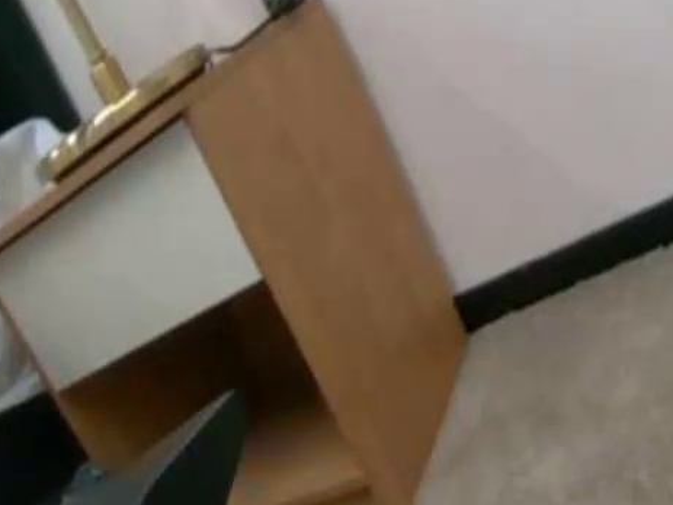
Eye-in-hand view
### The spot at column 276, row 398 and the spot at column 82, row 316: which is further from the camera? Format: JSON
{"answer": "spot at column 276, row 398"}

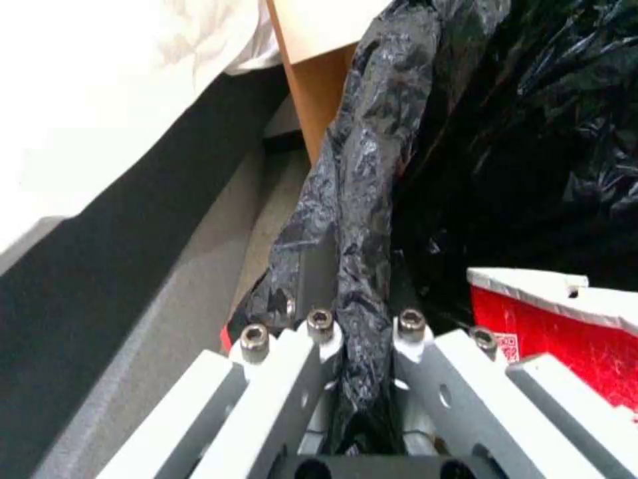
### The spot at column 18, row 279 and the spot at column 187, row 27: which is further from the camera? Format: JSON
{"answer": "spot at column 187, row 27"}

